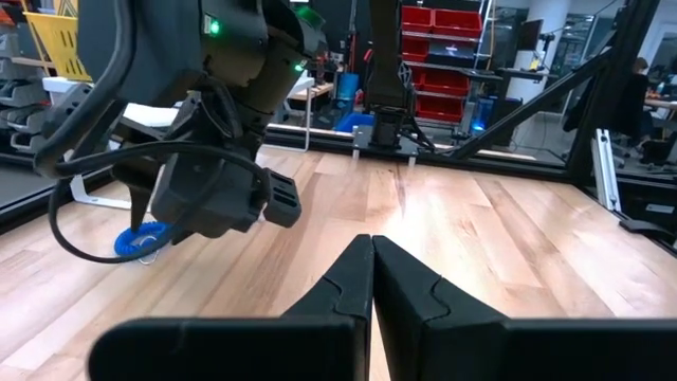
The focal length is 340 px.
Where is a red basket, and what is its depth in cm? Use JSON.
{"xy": [455, 22], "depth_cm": 364.4}
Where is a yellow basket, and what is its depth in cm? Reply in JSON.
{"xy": [55, 26], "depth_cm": 30.9}
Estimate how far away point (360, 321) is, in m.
0.057
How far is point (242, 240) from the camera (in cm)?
35.6
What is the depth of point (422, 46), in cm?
377.8
